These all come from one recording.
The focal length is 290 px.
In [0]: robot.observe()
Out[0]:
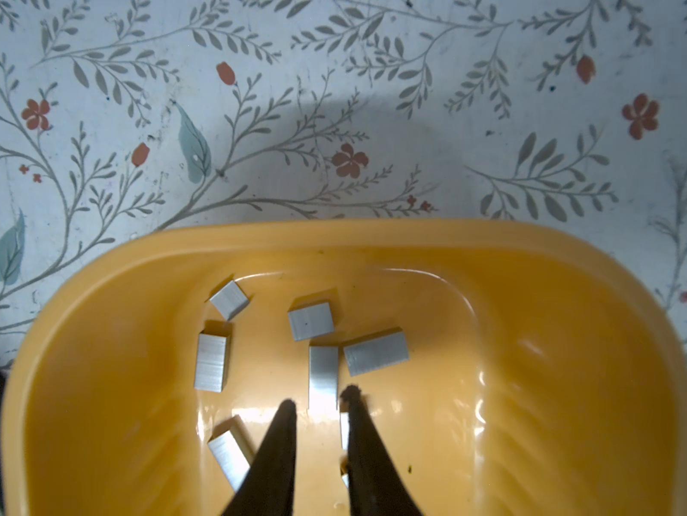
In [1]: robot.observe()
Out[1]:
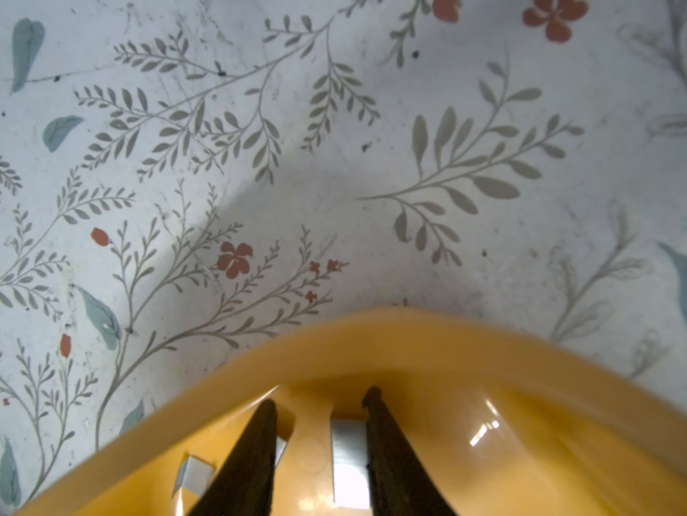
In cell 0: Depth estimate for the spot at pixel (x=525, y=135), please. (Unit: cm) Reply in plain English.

13.2 cm.

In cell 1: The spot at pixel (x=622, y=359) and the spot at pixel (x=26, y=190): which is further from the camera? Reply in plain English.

the spot at pixel (x=26, y=190)

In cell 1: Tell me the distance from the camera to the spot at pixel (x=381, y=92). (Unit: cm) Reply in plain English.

About 9.8 cm from the camera.

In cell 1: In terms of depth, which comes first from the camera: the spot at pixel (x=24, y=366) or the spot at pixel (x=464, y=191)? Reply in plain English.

The spot at pixel (x=464, y=191) is the nearer one.

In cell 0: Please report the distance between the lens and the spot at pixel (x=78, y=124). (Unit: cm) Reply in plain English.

It's roughly 11.8 cm from the lens.

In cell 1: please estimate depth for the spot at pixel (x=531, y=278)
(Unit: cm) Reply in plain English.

I'd estimate 9.5 cm.

